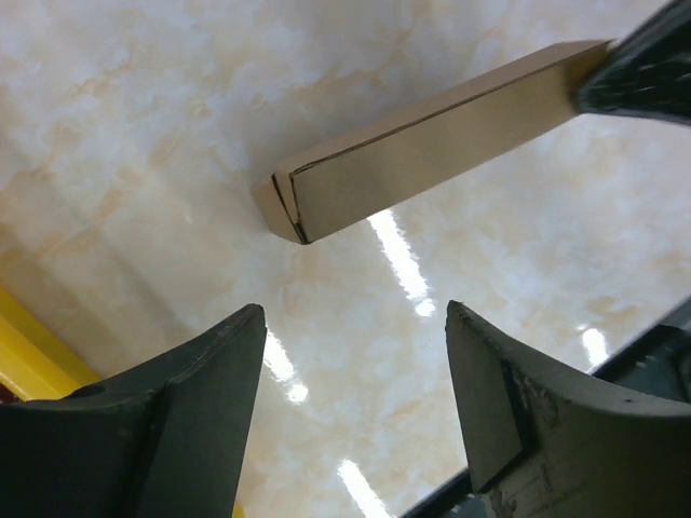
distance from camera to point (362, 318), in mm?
246 mm
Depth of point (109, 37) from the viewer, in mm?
190 mm
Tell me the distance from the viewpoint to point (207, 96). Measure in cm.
20.6 cm
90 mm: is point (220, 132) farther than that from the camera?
Yes
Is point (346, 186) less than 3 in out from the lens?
No
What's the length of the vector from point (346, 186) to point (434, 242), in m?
0.130 m
